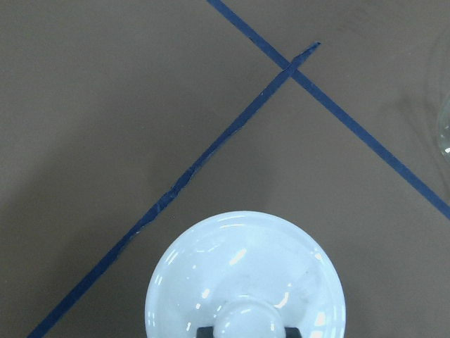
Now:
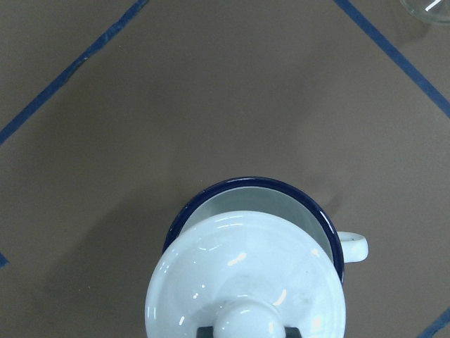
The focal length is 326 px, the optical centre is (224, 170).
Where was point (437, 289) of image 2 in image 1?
out of view
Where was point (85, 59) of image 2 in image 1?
[137, 233]
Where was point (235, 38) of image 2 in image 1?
[292, 201]
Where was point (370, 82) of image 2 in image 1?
[426, 238]
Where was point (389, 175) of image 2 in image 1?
out of view
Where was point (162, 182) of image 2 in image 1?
out of view
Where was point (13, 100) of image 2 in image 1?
[57, 283]
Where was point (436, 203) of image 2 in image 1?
out of view
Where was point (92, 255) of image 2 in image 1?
out of view
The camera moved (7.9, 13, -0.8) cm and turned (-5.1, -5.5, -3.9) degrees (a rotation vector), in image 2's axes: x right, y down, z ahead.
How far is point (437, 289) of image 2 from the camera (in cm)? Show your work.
Match in image 1: out of view, so can't triangulate
Depth ≈ 28.9 cm
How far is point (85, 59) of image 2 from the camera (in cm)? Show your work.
Match in image 1: (137, 233)
Lens distortion: small
Without the rotation = (137, 233) rotated by (5.1, 5.5, 3.9) degrees = (168, 198)
Parallax in y = 198 − 59 = 139 px
Pixels from centre = 198 − 170 = 28 px
Depth = (focal length × move down − pixels from centre × move ahead) ÷ parallax = (326 × 13 − 28 × (-0.8)) ÷ 139 = (4238 − (-22.4)) ÷ 139 = 4260.4 ÷ 139 = 30.7 cm
